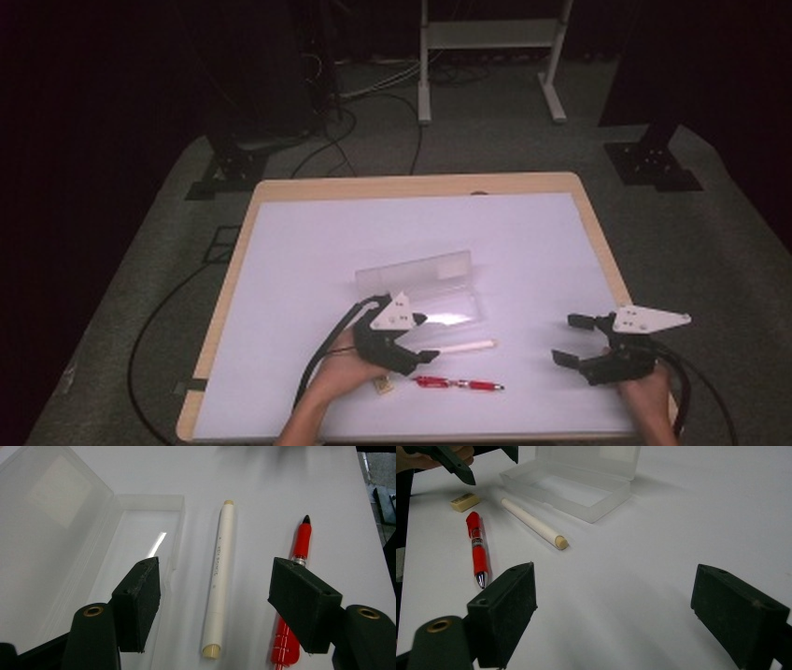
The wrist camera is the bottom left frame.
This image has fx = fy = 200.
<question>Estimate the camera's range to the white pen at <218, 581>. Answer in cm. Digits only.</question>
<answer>15.9</answer>
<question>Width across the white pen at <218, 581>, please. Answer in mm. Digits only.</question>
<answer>12</answer>
